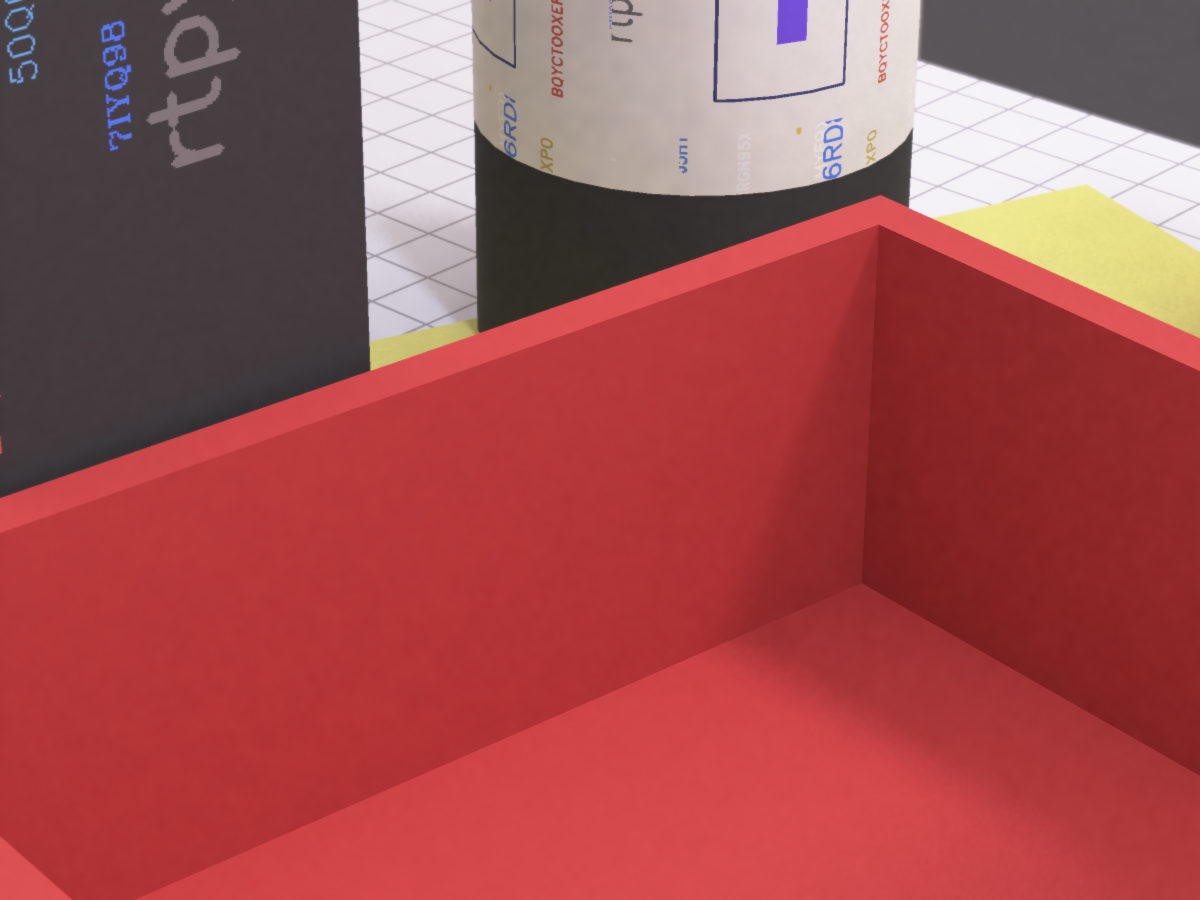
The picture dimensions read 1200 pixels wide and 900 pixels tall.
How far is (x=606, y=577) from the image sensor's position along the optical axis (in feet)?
1.466

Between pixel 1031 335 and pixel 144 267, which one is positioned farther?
pixel 1031 335

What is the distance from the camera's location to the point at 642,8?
1.662ft

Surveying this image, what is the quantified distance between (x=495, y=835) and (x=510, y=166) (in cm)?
14.8

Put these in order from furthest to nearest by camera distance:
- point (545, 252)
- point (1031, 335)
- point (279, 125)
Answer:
point (545, 252) > point (1031, 335) > point (279, 125)

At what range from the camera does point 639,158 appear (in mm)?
519

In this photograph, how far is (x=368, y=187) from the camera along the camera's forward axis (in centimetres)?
63.0

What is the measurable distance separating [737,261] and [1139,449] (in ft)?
0.201

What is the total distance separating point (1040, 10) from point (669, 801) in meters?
2.950

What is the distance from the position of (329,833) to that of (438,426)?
0.057 m

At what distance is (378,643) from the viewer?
1.388 feet

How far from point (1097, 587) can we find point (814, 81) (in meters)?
0.112

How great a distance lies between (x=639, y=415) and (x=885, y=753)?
58 millimetres

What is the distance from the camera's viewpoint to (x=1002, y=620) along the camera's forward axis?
0.461 m

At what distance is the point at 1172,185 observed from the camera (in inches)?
24.89

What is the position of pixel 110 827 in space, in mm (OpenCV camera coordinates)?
(-62, 48, 405)

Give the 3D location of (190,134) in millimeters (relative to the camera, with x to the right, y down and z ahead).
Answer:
(-50, -38, 388)

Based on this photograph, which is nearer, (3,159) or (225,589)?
(3,159)

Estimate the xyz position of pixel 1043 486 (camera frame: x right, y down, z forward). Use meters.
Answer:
(0.062, 0.005, 0.445)

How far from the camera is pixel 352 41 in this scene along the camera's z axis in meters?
0.401

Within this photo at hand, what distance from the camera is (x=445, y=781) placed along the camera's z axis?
1.431 ft

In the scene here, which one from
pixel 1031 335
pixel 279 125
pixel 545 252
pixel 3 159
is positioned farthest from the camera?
pixel 545 252
